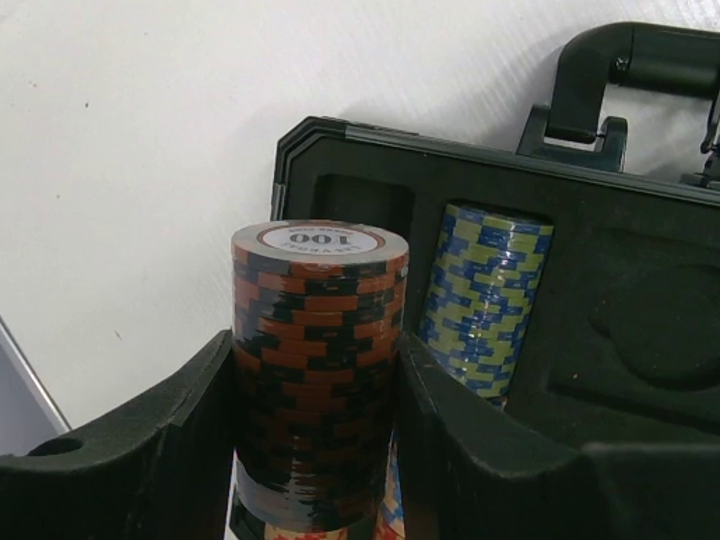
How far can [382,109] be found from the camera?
254 millimetres

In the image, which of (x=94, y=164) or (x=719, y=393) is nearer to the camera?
(x=719, y=393)

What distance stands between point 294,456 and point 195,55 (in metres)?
0.219

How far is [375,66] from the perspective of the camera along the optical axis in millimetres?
250

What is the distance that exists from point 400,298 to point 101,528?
0.075 meters

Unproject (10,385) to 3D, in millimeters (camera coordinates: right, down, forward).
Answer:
(-242, 80, 367)

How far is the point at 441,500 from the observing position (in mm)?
80

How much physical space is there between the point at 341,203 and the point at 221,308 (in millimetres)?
108

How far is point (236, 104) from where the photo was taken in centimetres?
26.8

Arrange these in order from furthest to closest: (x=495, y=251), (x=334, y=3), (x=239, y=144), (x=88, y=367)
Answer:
(x=88, y=367), (x=239, y=144), (x=334, y=3), (x=495, y=251)

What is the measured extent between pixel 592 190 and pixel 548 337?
0.057 metres

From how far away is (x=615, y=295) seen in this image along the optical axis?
21.5 cm

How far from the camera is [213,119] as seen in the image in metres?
0.272

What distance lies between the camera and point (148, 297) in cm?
30.5

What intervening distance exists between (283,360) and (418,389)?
1.12 inches

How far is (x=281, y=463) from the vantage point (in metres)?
0.119

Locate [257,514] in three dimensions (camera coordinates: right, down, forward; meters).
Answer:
(-0.024, 0.057, 0.126)

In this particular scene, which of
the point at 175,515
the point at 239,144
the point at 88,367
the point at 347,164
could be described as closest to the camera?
the point at 175,515

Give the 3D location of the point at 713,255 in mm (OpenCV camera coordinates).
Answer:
(127, -5, 199)

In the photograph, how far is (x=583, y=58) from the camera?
210 millimetres

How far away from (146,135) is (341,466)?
226 mm

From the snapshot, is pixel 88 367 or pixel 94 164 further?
pixel 88 367

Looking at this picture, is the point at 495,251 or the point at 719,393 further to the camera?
the point at 719,393
